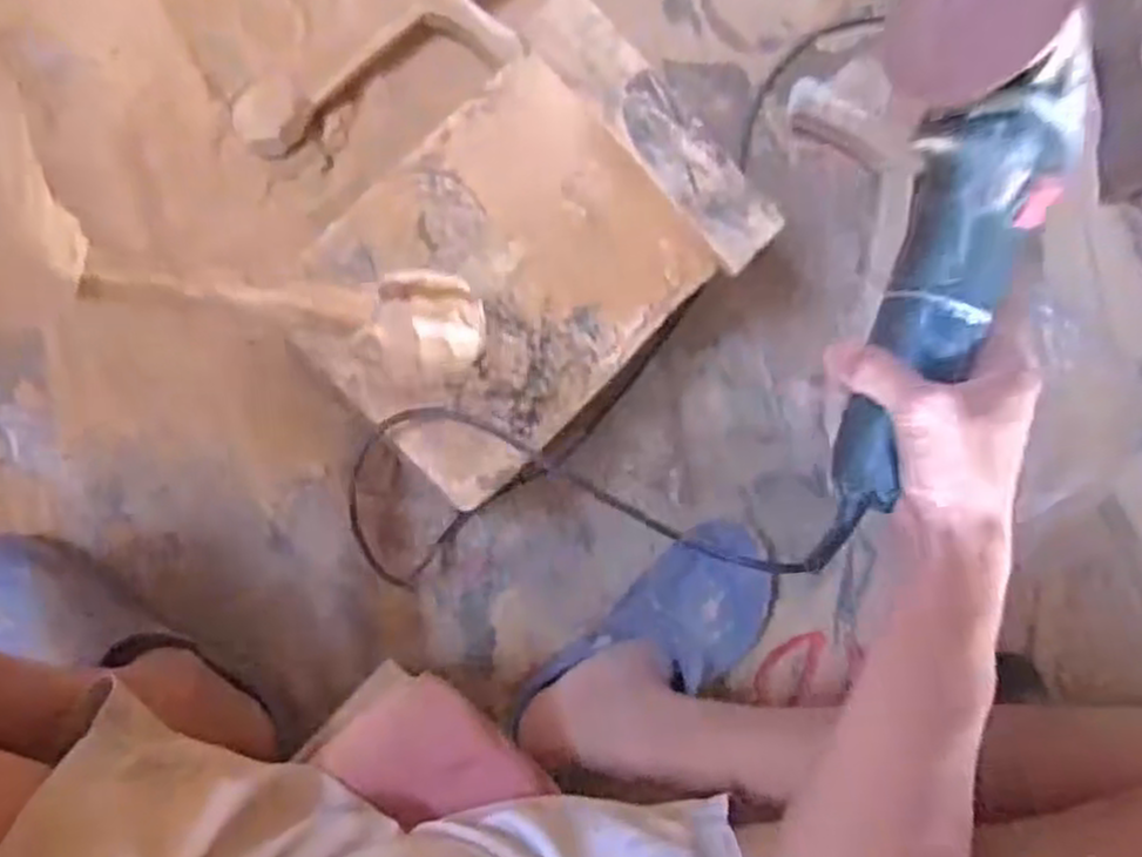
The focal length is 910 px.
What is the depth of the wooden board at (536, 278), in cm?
64.6
